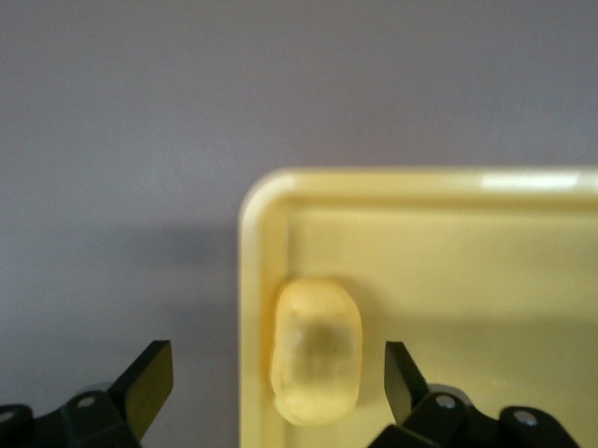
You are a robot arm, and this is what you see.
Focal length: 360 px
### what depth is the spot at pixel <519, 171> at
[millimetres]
Depth: 222 millimetres.

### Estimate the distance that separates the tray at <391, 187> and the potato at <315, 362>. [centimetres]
Around 12.2 centimetres.

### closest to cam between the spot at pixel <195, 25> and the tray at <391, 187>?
That would be the tray at <391, 187>.

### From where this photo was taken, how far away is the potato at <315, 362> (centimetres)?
About 23.3 centimetres from the camera.

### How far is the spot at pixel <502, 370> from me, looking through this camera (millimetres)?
It's about 239 millimetres away.

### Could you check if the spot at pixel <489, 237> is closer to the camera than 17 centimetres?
no

